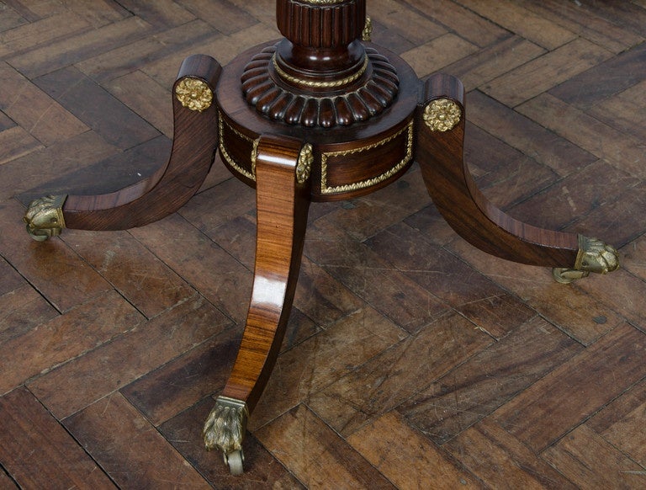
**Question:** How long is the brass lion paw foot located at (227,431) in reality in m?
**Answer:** 0.1 m

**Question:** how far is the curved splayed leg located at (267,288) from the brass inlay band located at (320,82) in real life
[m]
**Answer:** 0.3 m

